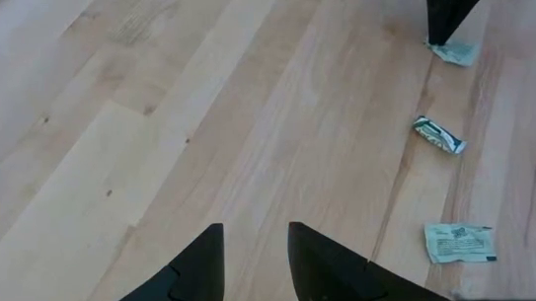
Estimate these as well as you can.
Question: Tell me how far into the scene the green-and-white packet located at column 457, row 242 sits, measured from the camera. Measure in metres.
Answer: 0.271 m

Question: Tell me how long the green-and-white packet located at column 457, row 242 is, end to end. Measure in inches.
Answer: 2.3 in

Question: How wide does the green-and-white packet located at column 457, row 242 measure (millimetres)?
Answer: 31 mm

